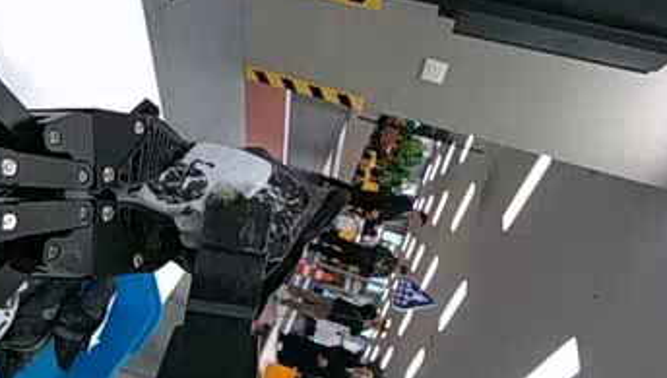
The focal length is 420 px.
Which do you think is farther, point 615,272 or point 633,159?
point 615,272

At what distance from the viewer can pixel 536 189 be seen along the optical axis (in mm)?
4399

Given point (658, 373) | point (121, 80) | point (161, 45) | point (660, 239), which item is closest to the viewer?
point (121, 80)

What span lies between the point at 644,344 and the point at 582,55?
1.752 m

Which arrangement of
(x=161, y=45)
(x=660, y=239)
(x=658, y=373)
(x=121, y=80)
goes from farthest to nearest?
(x=660, y=239) → (x=658, y=373) → (x=161, y=45) → (x=121, y=80)

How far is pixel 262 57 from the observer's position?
2.610m

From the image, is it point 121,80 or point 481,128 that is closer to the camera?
point 121,80

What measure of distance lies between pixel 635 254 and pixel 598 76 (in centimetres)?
123.8

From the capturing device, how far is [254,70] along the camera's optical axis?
269.6cm

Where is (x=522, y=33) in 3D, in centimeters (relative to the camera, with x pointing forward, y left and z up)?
(151.0, -67.2, 55.3)

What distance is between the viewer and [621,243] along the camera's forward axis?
9.210 feet

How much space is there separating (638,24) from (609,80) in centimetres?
90.9

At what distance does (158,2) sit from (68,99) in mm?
1490

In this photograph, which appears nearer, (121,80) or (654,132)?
(121,80)

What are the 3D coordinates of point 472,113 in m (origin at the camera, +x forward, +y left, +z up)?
(2.455, -0.801, 0.439)

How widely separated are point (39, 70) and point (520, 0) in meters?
1.409

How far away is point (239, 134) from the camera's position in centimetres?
299.5

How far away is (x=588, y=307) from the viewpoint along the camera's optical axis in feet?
9.529

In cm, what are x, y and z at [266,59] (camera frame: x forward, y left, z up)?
(261.5, 41.9, 81.2)

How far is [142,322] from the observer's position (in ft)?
2.121

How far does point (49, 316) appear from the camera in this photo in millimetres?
456

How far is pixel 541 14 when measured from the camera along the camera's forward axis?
137.0cm

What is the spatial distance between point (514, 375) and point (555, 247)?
112.6 cm
